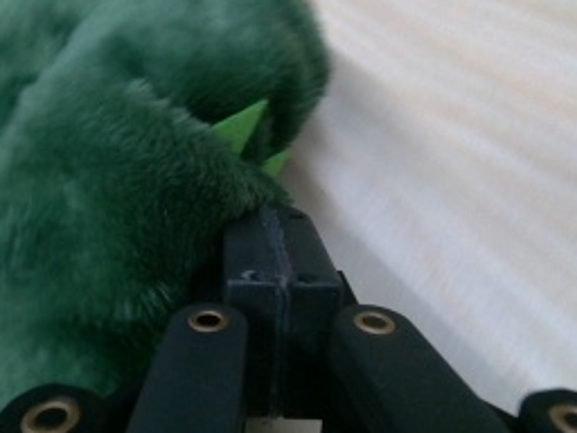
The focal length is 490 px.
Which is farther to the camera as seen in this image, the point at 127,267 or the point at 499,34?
the point at 499,34

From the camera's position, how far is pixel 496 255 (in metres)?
0.132

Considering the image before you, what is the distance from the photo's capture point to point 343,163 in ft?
0.481

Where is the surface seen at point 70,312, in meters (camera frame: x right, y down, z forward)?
(-0.038, 0.017, 0.081)

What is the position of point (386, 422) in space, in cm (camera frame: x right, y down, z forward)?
(1.0, 2.2, 5.5)

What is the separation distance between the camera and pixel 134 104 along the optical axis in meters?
0.085

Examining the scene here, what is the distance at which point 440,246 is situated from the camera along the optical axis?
0.440ft

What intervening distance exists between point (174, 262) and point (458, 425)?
0.051 m

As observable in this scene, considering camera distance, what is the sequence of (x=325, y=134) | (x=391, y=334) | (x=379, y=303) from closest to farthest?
(x=391, y=334), (x=379, y=303), (x=325, y=134)

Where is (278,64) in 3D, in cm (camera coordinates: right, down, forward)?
(-0.3, -3.4, 11.0)

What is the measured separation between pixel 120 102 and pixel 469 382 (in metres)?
0.098

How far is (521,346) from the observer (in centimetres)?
12.3

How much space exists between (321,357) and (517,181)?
3.50 inches

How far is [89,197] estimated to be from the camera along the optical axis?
0.083m

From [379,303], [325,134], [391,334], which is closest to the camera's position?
[391,334]

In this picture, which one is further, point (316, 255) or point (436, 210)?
point (436, 210)

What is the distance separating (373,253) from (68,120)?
0.276 feet

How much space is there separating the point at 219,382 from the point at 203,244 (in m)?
0.036

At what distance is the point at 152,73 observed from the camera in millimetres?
96

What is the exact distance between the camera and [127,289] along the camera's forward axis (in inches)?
3.25

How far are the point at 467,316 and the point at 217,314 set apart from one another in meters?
0.077

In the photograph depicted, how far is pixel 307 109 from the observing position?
12.9 centimetres
